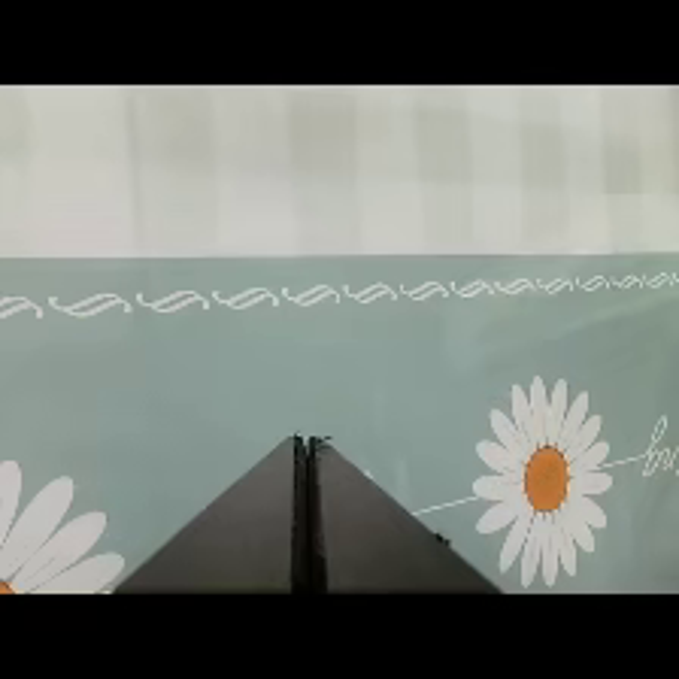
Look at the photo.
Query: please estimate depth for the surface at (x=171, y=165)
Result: That's 30.9 cm.
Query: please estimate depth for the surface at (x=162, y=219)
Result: That's 30.6 cm.
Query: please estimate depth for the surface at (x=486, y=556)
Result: That's 40.0 cm.
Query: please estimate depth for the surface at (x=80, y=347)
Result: That's 28.7 cm.
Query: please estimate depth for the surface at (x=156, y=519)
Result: That's 30.1 cm.
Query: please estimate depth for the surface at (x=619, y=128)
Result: That's 47.4 cm.
